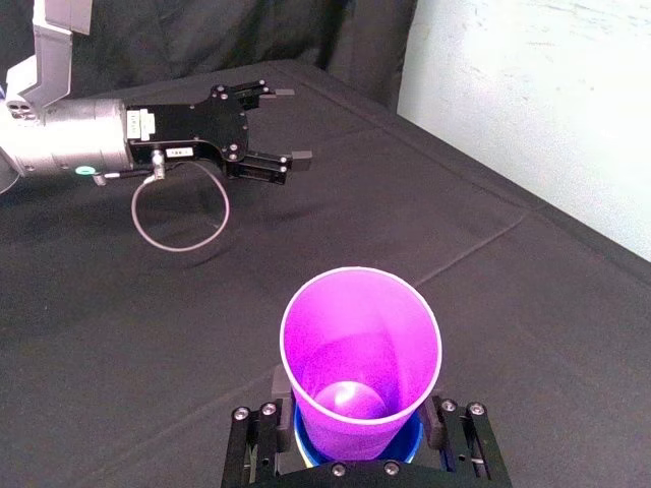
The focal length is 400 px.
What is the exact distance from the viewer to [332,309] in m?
0.178

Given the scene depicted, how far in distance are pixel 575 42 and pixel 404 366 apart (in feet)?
2.281

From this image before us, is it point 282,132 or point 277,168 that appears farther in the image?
point 282,132

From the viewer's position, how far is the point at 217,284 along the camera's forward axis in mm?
377

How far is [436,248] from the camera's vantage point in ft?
1.388

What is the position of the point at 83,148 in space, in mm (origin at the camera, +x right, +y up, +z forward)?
(-188, 78, 304)

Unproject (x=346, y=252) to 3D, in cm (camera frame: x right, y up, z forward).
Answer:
(1.7, -0.2, 41.5)

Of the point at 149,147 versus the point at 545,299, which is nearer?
the point at 149,147

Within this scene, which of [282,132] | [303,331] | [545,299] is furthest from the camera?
[282,132]

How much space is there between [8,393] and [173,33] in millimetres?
622

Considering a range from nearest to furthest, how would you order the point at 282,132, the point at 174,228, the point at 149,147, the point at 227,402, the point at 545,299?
the point at 227,402 < the point at 149,147 < the point at 545,299 < the point at 174,228 < the point at 282,132

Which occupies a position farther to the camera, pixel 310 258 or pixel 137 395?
pixel 310 258

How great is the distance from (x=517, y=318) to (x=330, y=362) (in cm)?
23.6

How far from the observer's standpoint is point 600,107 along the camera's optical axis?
63.6 cm

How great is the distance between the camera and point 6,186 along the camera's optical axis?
0.320m

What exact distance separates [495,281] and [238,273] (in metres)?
0.252

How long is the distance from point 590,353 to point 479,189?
23.6 cm

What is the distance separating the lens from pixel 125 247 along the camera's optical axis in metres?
0.408

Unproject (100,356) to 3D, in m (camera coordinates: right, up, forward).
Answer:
(-0.184, -0.085, 0.318)

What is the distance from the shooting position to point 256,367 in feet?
1.041

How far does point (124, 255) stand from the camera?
1.310 ft

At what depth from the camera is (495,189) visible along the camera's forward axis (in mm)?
504

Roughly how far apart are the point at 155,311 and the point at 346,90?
1.728ft
